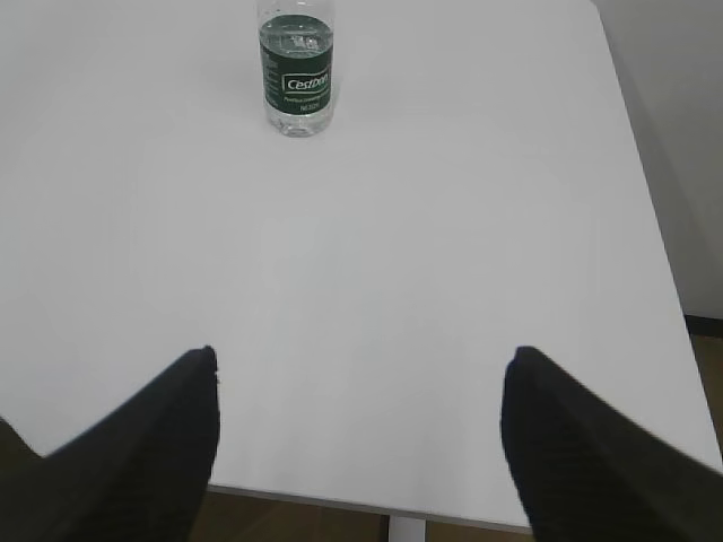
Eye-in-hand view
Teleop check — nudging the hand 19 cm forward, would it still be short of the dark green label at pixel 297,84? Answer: yes
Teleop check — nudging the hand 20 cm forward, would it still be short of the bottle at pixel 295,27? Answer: yes
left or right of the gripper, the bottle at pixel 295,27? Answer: left
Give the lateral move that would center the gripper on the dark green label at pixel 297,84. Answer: 0.042 m left
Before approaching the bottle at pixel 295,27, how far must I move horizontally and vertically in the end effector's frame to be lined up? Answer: 0.040 m left, 0.053 m up
